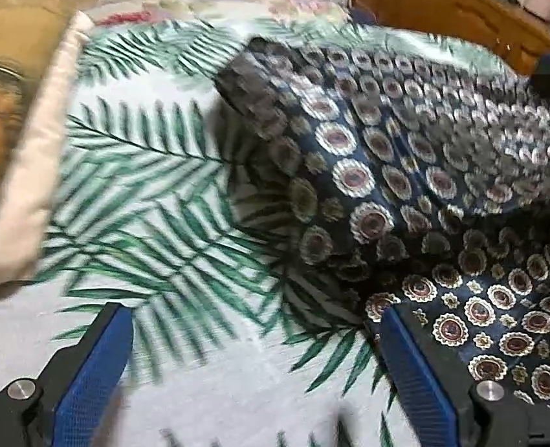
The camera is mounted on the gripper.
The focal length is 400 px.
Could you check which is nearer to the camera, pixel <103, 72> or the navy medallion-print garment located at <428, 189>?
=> The navy medallion-print garment located at <428, 189> is closer.
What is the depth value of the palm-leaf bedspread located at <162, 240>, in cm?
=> Roughly 16.5 centimetres.
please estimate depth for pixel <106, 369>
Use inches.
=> Roughly 3.6 inches.
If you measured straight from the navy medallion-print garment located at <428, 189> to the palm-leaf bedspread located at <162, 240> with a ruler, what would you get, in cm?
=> Somewhere around 11.2 centimetres.
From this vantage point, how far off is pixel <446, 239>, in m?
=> I'd say 0.154 metres.
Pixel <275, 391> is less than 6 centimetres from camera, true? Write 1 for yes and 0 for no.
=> 0
